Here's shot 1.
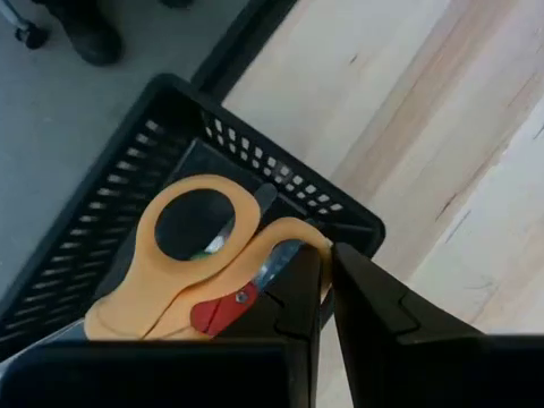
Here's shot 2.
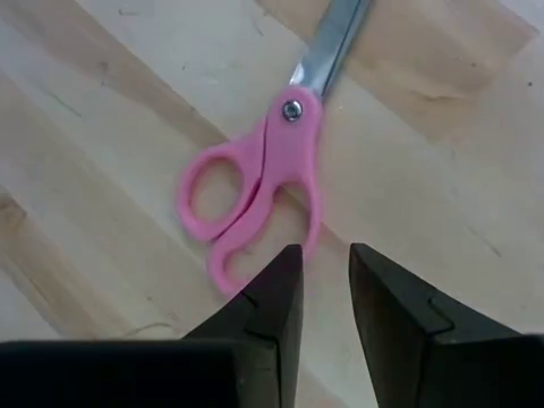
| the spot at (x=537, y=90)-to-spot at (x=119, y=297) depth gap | 61 millimeters |
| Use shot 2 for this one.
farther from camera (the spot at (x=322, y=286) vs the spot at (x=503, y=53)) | the spot at (x=322, y=286) |
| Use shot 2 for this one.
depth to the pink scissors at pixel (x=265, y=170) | 128 millimeters |
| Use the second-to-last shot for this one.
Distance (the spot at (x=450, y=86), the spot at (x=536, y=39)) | 57 millimeters |
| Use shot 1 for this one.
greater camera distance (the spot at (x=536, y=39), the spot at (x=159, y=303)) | the spot at (x=536, y=39) |
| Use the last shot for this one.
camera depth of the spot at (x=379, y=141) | 121 millimeters |
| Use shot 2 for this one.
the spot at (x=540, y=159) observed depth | 106 millimeters |
